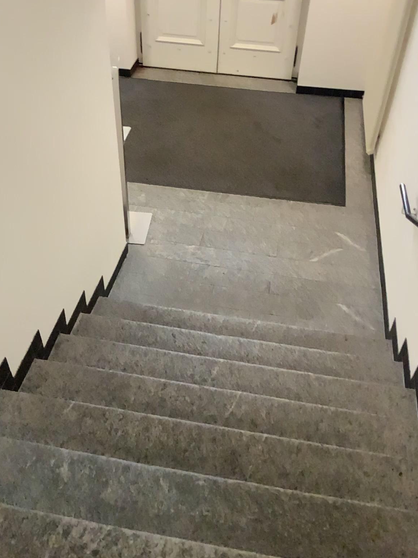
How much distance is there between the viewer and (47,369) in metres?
2.82

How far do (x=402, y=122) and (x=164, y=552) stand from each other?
313 centimetres

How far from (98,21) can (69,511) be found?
7.79 feet

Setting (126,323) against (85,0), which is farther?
(126,323)

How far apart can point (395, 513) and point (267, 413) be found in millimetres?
739

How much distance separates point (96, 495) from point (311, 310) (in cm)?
227

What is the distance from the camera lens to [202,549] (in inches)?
69.2

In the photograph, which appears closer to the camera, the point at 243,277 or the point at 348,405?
the point at 348,405

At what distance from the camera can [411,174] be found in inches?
138

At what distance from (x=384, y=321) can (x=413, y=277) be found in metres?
0.68

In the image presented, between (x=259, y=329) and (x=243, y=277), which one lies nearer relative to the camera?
(x=259, y=329)

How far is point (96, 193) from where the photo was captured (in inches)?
137

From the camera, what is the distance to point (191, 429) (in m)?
2.46

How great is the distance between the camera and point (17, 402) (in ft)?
8.19

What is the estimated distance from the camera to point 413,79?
3.75 m

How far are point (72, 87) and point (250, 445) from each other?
1913 millimetres

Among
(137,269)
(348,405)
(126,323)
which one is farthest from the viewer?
(137,269)

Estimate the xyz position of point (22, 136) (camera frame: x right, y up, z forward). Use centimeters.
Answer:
(-78, 60, 238)

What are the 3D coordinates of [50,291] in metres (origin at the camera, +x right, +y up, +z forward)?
(-0.82, -0.06, 2.98)

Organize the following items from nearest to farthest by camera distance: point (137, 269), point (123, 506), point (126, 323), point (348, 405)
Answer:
point (123, 506) → point (348, 405) → point (126, 323) → point (137, 269)

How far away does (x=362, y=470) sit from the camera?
2284mm

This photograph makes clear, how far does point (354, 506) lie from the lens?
2.06m

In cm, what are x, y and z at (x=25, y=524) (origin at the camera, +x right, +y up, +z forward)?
(-56, -75, 179)
